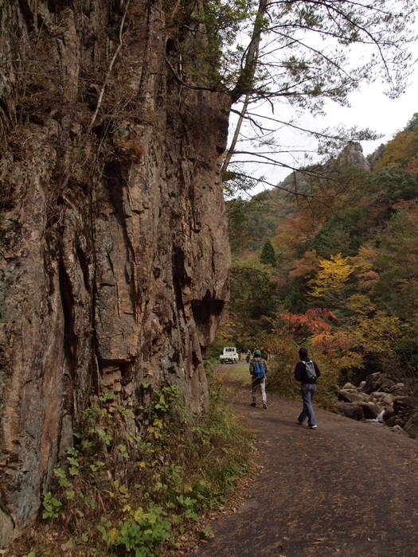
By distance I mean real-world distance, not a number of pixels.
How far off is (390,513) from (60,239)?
5.11 metres

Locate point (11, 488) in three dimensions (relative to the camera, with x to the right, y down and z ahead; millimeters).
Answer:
(-1781, 1892, 3590)

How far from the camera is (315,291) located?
87.2 feet

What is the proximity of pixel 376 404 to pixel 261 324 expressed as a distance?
886 centimetres

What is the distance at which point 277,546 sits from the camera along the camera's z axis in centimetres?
406

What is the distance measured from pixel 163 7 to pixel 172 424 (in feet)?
28.1

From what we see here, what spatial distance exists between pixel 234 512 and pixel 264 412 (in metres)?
6.13

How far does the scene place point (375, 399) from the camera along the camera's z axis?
55.8ft

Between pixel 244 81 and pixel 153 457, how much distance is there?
812 centimetres

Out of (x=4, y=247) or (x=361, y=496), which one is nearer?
(x=4, y=247)

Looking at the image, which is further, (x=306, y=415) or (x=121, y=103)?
(x=306, y=415)

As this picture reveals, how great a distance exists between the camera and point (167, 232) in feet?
24.1

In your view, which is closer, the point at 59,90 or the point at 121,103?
the point at 59,90

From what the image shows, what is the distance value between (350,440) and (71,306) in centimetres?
626

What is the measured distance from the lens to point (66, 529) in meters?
3.81

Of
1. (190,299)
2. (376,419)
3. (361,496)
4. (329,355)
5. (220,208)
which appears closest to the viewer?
(361,496)

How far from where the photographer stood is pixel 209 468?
18.3 ft

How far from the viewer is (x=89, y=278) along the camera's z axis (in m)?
5.27

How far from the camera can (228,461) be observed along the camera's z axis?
19.8 feet

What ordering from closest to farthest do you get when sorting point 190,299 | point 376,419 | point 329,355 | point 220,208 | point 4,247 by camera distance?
point 4,247 → point 190,299 → point 220,208 → point 376,419 → point 329,355

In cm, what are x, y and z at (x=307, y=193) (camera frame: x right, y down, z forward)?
(286, -245, 1152)

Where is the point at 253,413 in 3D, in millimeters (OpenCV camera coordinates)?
(1202, 3639, 10734)

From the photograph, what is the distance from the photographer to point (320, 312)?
2217 centimetres
